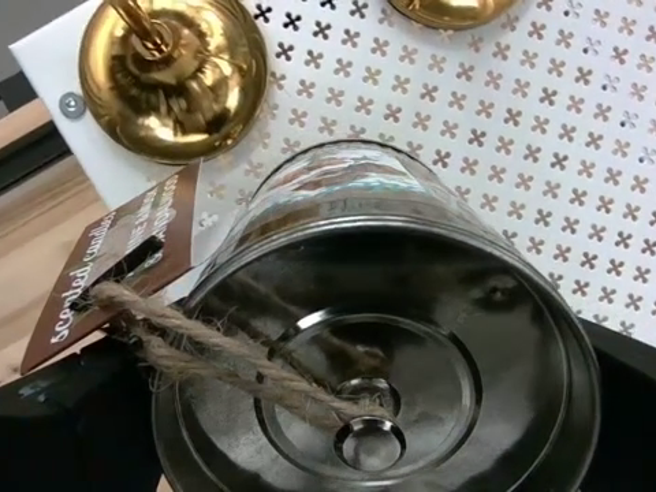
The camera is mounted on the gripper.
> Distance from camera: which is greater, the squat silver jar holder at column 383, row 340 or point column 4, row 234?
Point column 4, row 234
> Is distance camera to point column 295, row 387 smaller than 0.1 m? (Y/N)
Y
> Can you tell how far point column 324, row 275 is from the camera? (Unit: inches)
3 in
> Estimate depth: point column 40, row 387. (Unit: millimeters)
63 mm
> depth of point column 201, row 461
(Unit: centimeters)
8 cm
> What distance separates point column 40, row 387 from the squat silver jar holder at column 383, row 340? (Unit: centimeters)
5 cm
